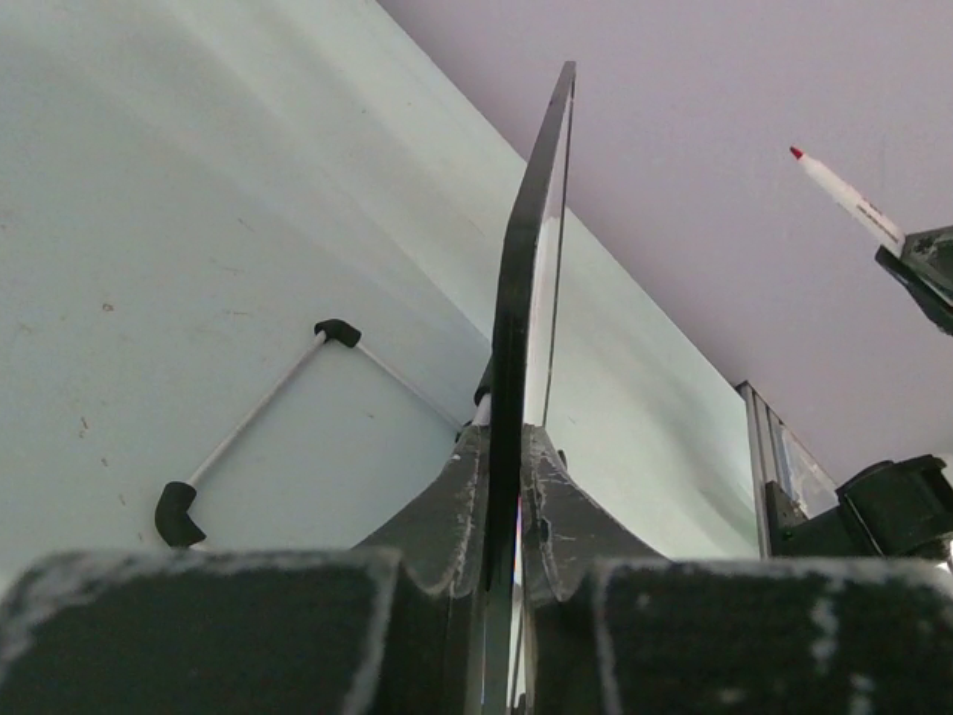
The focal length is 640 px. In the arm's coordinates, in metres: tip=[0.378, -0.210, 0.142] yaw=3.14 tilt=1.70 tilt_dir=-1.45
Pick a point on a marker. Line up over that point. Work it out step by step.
Marker: at (849, 198)
Spot straight below the gripper: (240, 655)
Error right in the picture ≈ 0.147 m
Error up in the picture ≈ 0.190 m
Picture right, in the arm's axes = (cos(yaw), sin(yaw)) = (cos(3.14), sin(3.14)) = (-1.000, 0.002)
Picture up, in the arm's axes = (-sin(yaw), cos(yaw)) = (-0.002, -1.000)
Move = error right · picture right + error up · picture up = 0.147 · (-1.000, 0.002) + 0.190 · (-0.002, -1.000) = (-0.147, -0.190) m
Goal = tip + move = (0.378, -0.210) + (-0.147, -0.190) = (0.231, -0.400) m
Distance to move = √((-0.147)² + (-0.190)²) = 0.240 m
Lined up already (within 0.02 m)? 0.240 ≥ 0.02, so no
